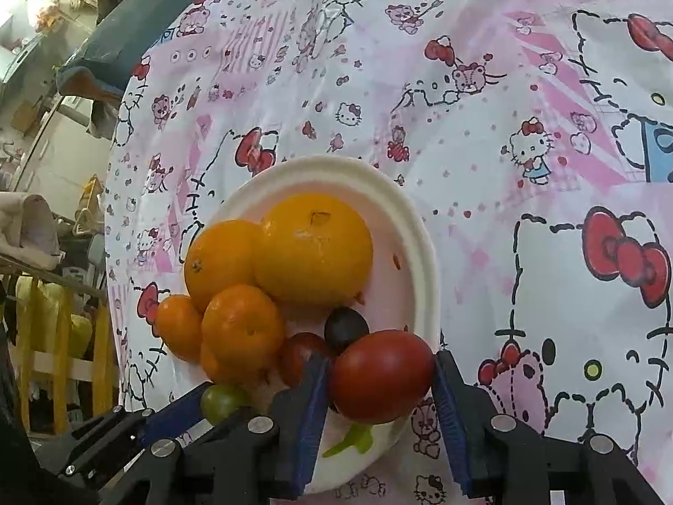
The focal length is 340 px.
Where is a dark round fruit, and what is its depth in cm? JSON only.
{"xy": [346, 326], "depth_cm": 16.5}
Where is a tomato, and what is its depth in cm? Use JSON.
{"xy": [382, 375], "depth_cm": 10.4}
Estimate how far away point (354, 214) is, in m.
0.17
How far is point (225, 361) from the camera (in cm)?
14.8
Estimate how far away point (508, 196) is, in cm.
14.7
